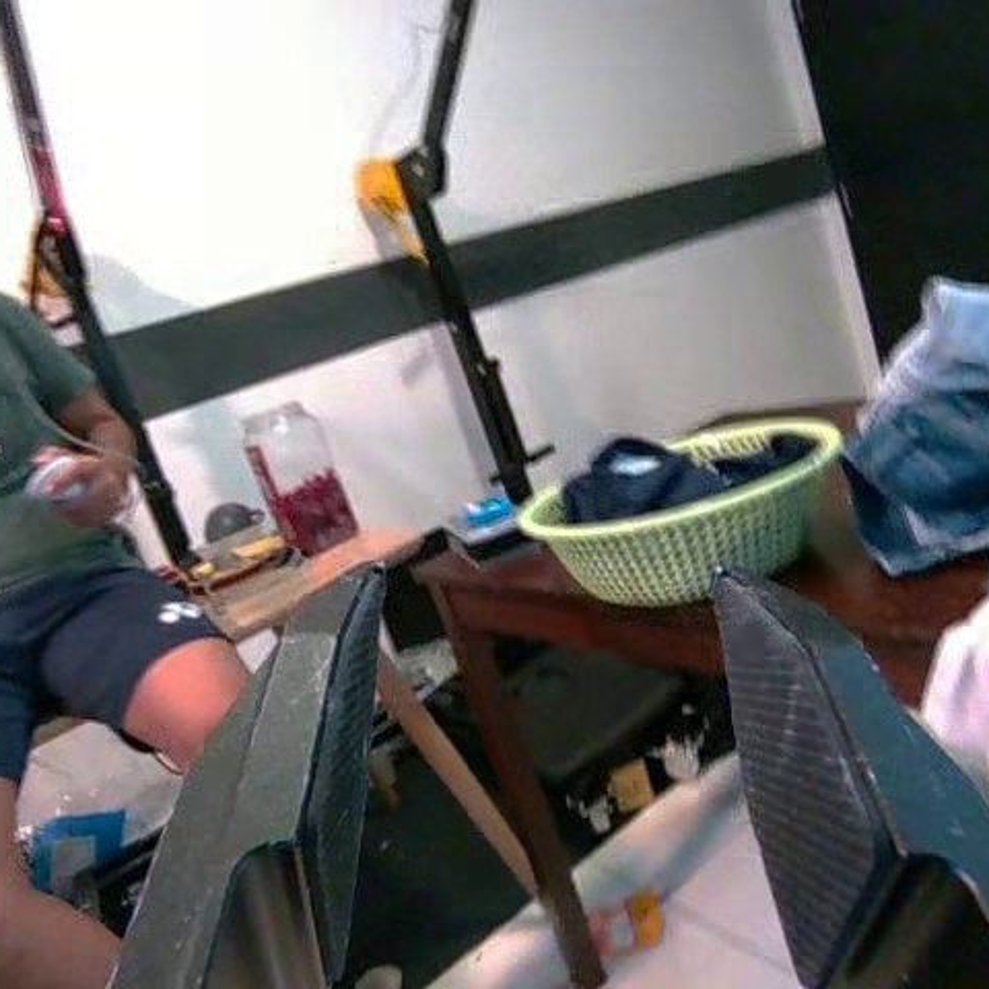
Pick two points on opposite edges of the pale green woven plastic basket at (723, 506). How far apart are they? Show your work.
Real span ≈ 20.6 cm
Opposite edges: (565, 564), (825, 470)
Apparent span = √((825 - 565)² + (564 - 470)²) = 276 px
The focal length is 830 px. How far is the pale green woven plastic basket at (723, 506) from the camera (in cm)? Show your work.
Depth = focal length × real span / apparent span = 830 × 20.6 / 276 = 61.9 cm
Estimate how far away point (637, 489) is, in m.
0.702
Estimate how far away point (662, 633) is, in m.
0.678
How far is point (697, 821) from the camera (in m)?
1.423
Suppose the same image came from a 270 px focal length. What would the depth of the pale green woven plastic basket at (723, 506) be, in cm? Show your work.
Depth = focal length × real span / apparent span = 270 × 20.6 / 276 = 20.2 cm
